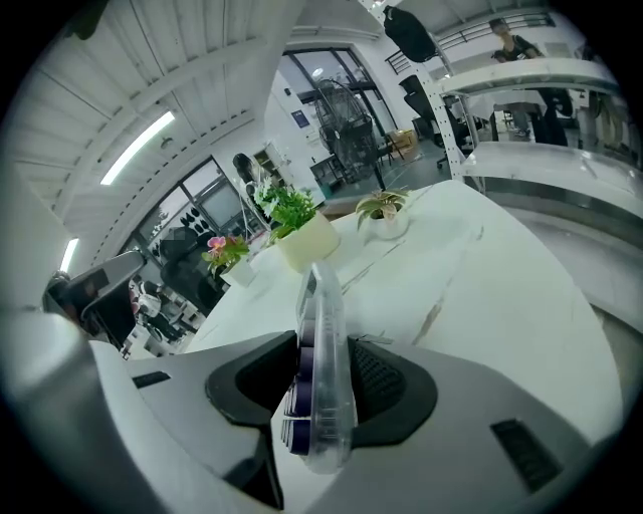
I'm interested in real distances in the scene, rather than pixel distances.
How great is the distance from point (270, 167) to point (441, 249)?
327.7 centimetres

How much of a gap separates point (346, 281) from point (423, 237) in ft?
0.440

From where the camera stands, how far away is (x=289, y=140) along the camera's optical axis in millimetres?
2855

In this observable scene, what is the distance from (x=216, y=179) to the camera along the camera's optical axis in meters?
2.711

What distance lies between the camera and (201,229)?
2.840 metres

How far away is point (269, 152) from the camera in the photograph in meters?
2.426

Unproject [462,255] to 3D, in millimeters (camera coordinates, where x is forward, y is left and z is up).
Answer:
(142, -166, 4)

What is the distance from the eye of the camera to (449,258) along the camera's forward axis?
0.494ft

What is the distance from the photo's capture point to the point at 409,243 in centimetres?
20.7

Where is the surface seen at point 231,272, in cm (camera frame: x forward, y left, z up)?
(36.8, 24.3, -3.8)

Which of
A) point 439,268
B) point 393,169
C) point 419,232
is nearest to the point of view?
point 439,268

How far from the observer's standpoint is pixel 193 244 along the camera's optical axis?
2.627ft

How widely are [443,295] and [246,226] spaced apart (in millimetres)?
3706

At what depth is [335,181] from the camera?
3.483 m

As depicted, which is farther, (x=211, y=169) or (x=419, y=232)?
(x=211, y=169)

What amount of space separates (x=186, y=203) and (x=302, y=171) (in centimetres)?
265.5

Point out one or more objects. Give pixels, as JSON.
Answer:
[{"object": "calculator", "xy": [318, 332]}]

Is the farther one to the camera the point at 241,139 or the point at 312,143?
the point at 312,143
